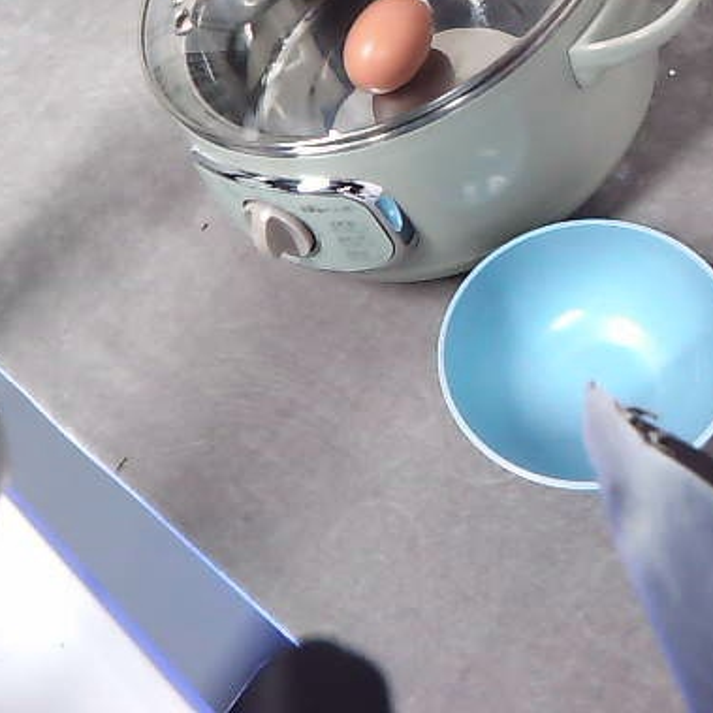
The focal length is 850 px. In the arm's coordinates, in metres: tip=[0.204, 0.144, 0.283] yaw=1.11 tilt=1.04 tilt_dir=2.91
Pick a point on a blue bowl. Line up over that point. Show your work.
Blue bowl: pixel (591, 348)
Going straight down, the gripper lands at: (546, 697)
Error right in the picture: about 0.046 m
Error up in the picture: about 0.140 m
Picture right, in the arm's axes = (cos(yaw), sin(yaw)) = (cos(1.11), sin(1.11)) = (0.445, 0.896)
Picture up, in the arm's axes = (-sin(yaw), cos(yaw)) = (-0.896, 0.445)
Move = error right * picture right + error up * picture up = 0.046 * (0.445, 0.896) + 0.140 * (-0.896, 0.445) = (-0.105, 0.104) m
Target = tip + move = (0.204, 0.144) + (-0.105, 0.104) = (0.099, 0.248) m
Length of the move = sqrt((-0.105)^2 + 0.104^2) = 0.148 m
Lined up to begin with (within 0.02 m)? 0.148 >= 0.02, so no
